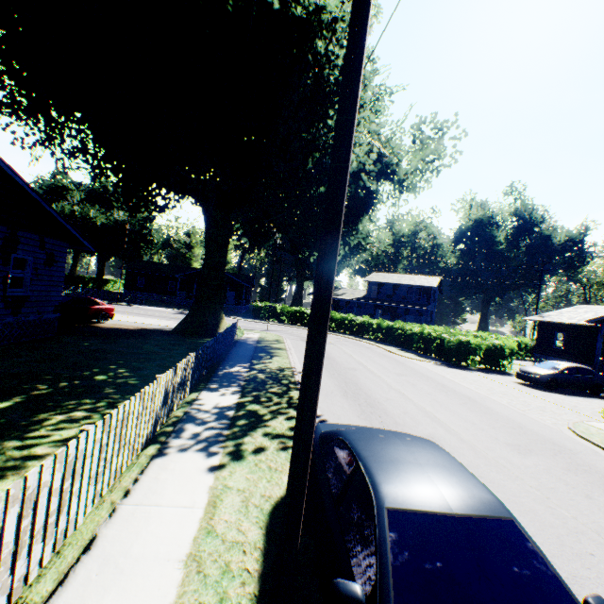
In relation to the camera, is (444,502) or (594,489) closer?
(444,502)

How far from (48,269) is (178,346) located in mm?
6589

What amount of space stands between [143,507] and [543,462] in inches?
356

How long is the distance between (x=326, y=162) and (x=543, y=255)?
86.6m

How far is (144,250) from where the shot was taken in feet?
199

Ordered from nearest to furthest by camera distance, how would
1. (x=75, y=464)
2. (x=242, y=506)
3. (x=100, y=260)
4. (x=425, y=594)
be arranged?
(x=425, y=594) < (x=75, y=464) < (x=242, y=506) < (x=100, y=260)

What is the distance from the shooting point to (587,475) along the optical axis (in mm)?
7281

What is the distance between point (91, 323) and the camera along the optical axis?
63.8 ft

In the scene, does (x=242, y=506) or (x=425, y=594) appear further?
(x=242, y=506)

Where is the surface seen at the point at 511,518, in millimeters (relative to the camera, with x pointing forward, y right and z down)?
(2791, 1932, 2002)

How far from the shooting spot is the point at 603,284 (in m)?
74.2

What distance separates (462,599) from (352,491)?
1.17m

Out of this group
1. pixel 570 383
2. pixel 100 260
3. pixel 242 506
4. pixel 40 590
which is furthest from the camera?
pixel 100 260

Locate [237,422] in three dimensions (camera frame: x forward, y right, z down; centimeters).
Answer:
(735, -157, 293)

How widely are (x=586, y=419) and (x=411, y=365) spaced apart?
860 cm

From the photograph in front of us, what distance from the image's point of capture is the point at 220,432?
671cm

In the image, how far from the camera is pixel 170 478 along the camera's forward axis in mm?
4926

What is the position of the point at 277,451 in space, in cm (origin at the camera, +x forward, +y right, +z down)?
(621, -50, 308)

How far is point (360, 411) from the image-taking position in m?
9.67

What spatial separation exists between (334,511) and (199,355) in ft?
24.6

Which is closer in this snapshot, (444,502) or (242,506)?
(444,502)

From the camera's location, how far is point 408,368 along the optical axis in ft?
60.2

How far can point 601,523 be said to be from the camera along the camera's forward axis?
17.8 feet
